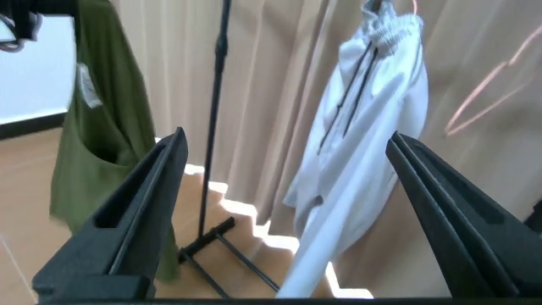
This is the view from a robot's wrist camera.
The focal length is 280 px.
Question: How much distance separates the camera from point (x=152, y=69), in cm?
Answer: 120.6 centimeters

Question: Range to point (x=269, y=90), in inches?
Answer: 36.0 inches

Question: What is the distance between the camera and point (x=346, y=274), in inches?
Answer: 42.1 inches

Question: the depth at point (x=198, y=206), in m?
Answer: 1.247 meters

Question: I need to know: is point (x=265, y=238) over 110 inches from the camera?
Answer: nope

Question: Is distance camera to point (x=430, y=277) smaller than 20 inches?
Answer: nope

